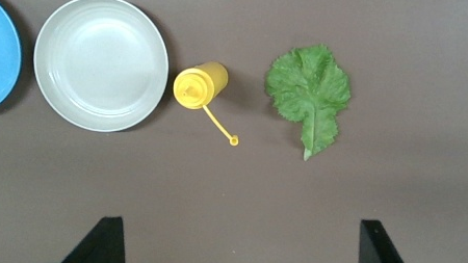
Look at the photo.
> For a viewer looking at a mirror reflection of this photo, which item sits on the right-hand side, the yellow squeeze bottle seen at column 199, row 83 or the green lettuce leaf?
the yellow squeeze bottle
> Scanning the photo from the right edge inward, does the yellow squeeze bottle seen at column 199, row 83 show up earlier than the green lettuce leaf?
no
